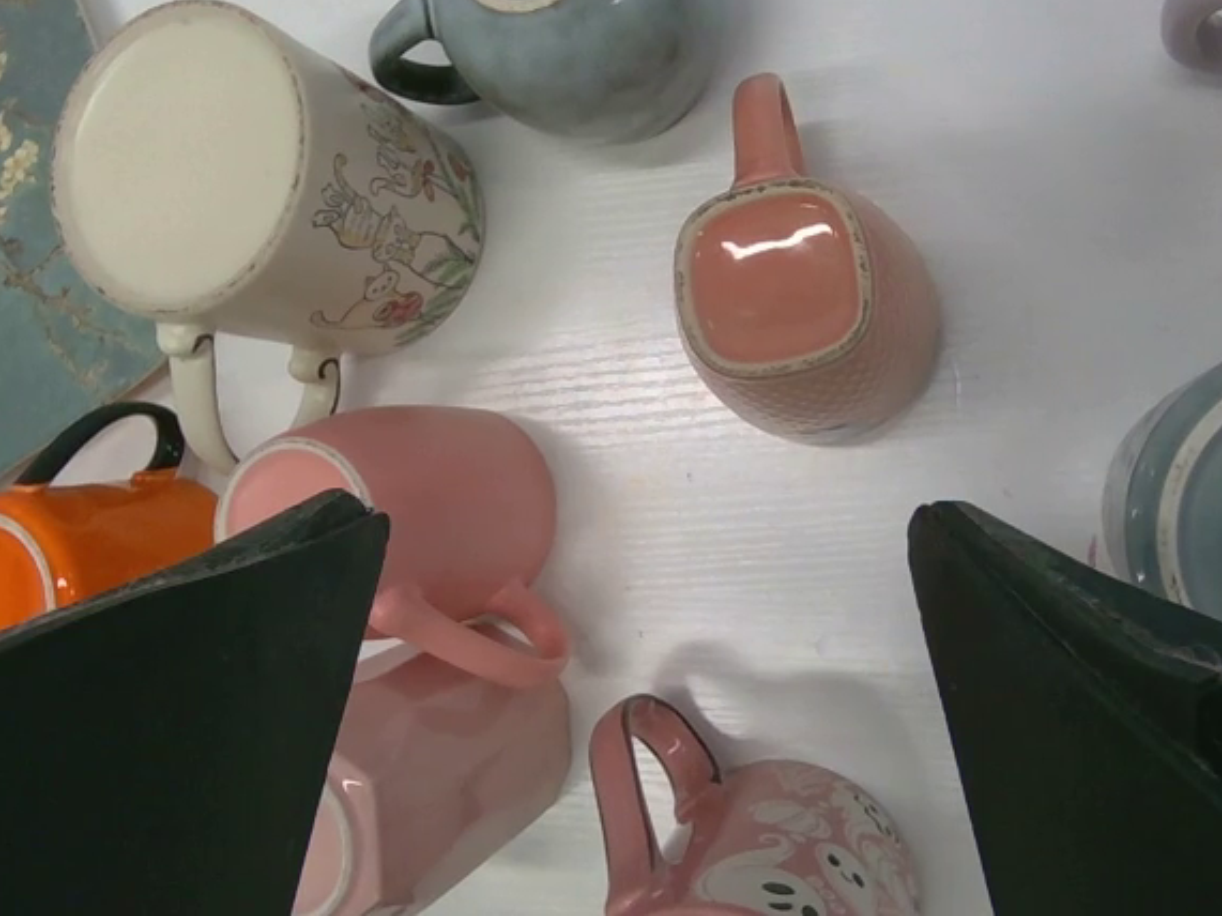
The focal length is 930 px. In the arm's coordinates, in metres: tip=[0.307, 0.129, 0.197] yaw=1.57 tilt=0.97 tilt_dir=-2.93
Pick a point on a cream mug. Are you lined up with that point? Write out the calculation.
Cream mug: at (266, 200)
Going straight down, the gripper lands at: (812, 483)
Error right in the image: about -0.143 m
Error up in the image: about 0.085 m
Image right, in the arm's axes = (cos(yaw), sin(yaw)) = (cos(1.57), sin(1.57)) = (0.001, 1.000)
Image up, in the arm's axes = (-sin(yaw), cos(yaw)) = (-1.000, 0.001)
Move = error right * image right + error up * image up = -0.143 * (0.001, 1.000) + 0.085 * (-1.000, 0.001) = (-0.085, -0.143) m
Target = tip + move = (0.307, 0.129) + (-0.085, -0.143) = (0.222, -0.014) m
Length of the move = sqrt((-0.085)^2 + (-0.143)^2) = 0.166 m
Lined up (within 0.02 m)? 0.166 >= 0.02, so no
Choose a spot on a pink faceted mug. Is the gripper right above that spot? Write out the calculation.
Pink faceted mug: at (801, 279)
Going straight down, the gripper lands at: (812, 483)
Error right in the image: about 0.013 m
Error up in the image: about 0.053 m
Image right, in the arm's axes = (cos(yaw), sin(yaw)) = (cos(1.57), sin(1.57)) = (0.001, 1.000)
Image up, in the arm's axes = (-sin(yaw), cos(yaw)) = (-1.000, 0.001)
Move = error right * image right + error up * image up = 0.013 * (0.001, 1.000) + 0.053 * (-1.000, 0.001) = (-0.053, 0.013) m
Target = tip + move = (0.307, 0.129) + (-0.053, 0.013) = (0.254, 0.142) m
Length of the move = sqrt((-0.053)^2 + 0.013^2) = 0.055 m
Lined up (within 0.02 m)? 0.055 >= 0.02, so no
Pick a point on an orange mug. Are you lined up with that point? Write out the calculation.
Orange mug: at (39, 546)
Going straight down, the gripper lands at: (812, 483)
Error right in the image: about -0.258 m
Error up in the image: about -0.023 m
Image right, in the arm's axes = (cos(yaw), sin(yaw)) = (cos(1.57), sin(1.57)) = (0.001, 1.000)
Image up, in the arm's axes = (-sin(yaw), cos(yaw)) = (-1.000, 0.001)
Move = error right * image right + error up * image up = -0.258 * (0.001, 1.000) + (-0.023) * (-1.000, 0.001) = (0.023, -0.258) m
Target = tip + move = (0.307, 0.129) + (0.023, -0.258) = (0.330, -0.129) m
Length of the move = sqrt(0.023^2 + (-0.258)^2) = 0.259 m
Lined up (within 0.02 m)? 0.259 >= 0.02, so no
